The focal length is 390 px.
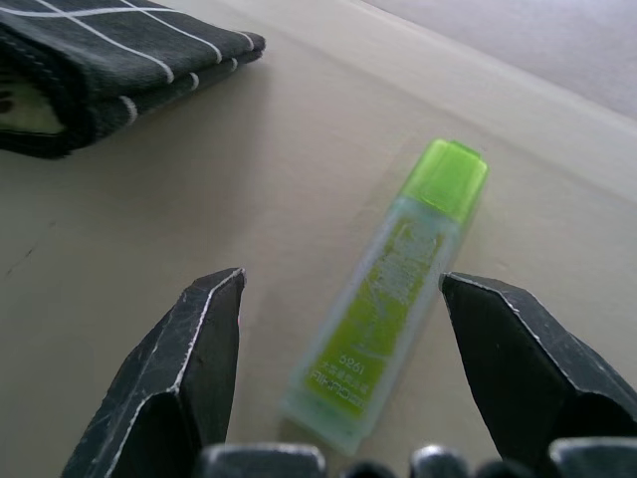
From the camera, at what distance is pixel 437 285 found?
0.116 meters

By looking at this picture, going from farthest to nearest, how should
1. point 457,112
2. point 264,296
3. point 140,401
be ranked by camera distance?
point 457,112
point 264,296
point 140,401

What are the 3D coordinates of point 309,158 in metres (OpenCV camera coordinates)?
(-0.002, -0.030, 0.146)

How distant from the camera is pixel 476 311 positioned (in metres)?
0.085

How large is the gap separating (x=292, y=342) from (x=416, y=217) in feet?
0.173

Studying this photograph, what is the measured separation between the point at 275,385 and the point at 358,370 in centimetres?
2.3

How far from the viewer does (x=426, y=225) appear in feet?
0.391

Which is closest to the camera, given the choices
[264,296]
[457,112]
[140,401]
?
[140,401]

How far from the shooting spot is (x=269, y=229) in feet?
0.423

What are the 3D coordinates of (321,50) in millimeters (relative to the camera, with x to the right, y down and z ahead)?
(4, -86, 178)

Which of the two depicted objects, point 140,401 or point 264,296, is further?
point 264,296

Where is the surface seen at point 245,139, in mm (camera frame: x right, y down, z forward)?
(-26, -37, 147)

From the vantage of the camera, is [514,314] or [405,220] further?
[405,220]

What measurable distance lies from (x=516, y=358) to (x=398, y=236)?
0.054 metres

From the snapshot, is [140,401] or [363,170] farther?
[363,170]

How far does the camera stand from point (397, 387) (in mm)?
108

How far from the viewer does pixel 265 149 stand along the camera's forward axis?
146 millimetres

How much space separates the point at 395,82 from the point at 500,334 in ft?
0.430

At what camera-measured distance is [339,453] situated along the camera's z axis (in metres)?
0.098

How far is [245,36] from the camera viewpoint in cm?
16.0

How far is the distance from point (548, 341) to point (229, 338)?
0.204 feet

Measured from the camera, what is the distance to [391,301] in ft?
0.353

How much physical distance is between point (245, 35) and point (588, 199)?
0.149 metres
